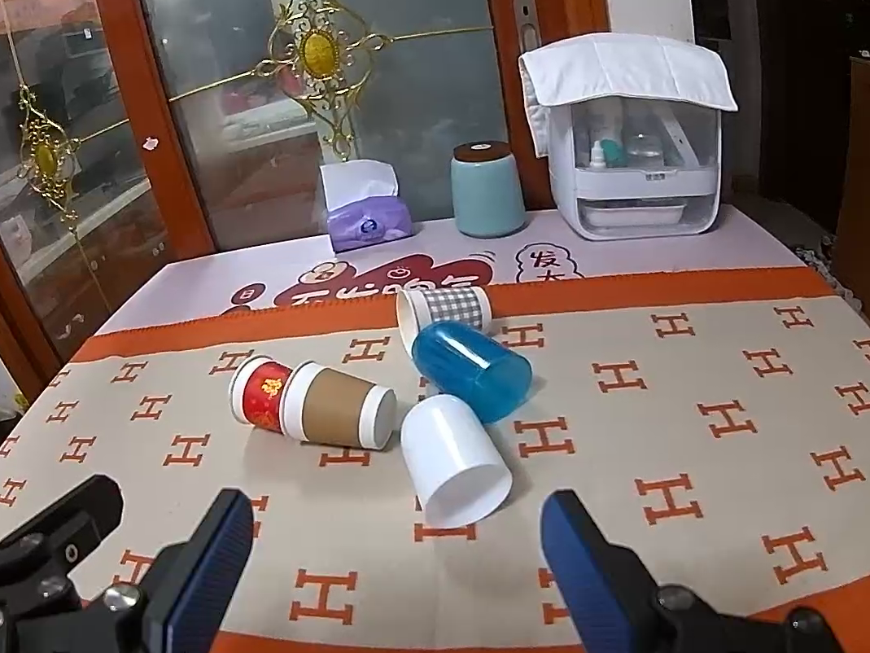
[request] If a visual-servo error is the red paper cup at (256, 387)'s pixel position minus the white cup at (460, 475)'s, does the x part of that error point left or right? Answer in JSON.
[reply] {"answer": "left"}
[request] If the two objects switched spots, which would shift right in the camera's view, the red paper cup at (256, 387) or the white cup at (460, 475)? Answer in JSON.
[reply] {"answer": "the red paper cup"}
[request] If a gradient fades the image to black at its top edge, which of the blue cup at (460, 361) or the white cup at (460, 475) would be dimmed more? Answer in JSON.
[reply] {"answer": "the blue cup"}
